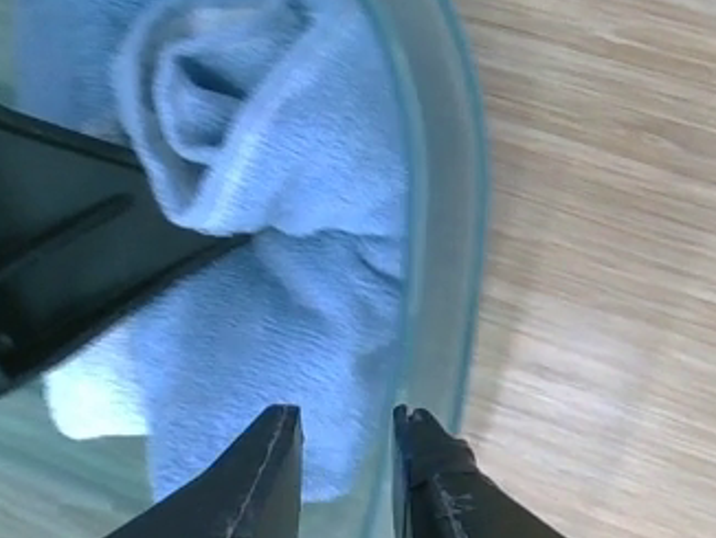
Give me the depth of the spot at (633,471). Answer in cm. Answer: 22.9 centimeters
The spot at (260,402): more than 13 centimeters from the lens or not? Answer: yes
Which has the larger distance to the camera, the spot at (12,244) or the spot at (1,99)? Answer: the spot at (1,99)
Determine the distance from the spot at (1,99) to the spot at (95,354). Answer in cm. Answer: 9.8 centimeters
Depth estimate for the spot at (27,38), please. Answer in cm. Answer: 22.2 centimeters
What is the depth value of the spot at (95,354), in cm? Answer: 22.1 centimeters
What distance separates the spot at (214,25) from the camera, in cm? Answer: 20.8 centimeters
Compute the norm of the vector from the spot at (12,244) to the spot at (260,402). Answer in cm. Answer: 7.0 centimeters
